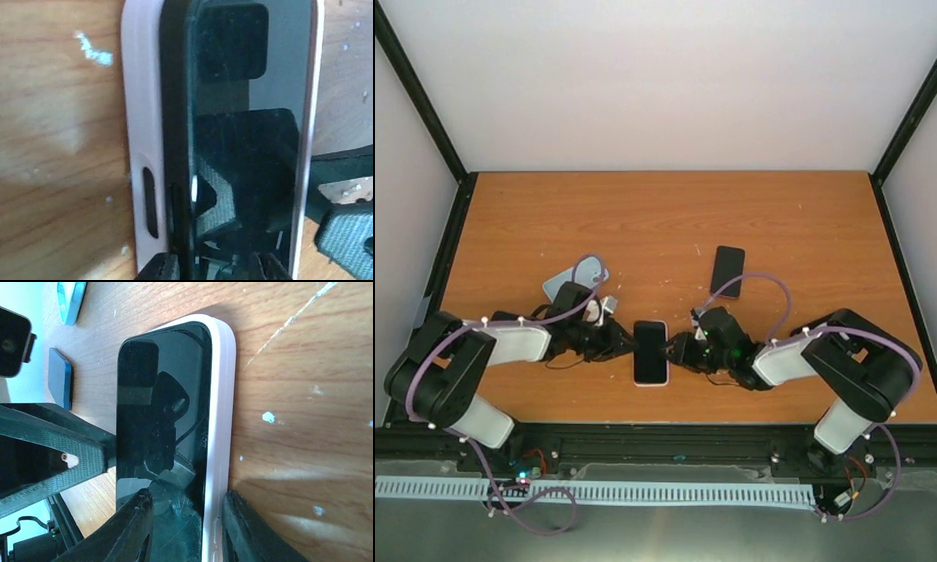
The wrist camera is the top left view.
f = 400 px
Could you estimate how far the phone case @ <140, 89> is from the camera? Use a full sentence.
In this image, the depth of the phone case @ <140, 89> is roughly 8.6 cm.
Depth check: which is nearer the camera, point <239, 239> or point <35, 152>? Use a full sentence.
Looking at point <239, 239> and point <35, 152>, the camera sits closer to point <35, 152>.
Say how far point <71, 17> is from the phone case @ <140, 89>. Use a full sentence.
The 3D distance between point <71, 17> and the phone case @ <140, 89> comes to 1.9 cm.
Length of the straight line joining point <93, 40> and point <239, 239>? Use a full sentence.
The direct distance between point <93, 40> and point <239, 239> works out to 6.6 cm.
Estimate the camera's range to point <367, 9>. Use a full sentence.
The distance between the lens and point <367, 9> is 18.9 cm.
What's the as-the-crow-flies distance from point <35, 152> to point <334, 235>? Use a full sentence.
Point <35, 152> and point <334, 235> sit about 9.4 cm from each other.
